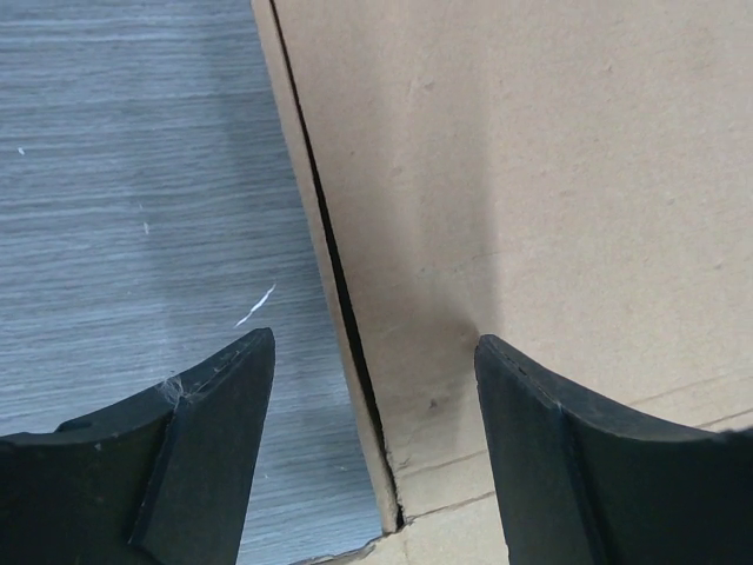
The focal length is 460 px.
sideways alignment to the box at (524, 171): Right: 5.0 cm.
the box at (524, 171) distance from lens: 14.9 cm.
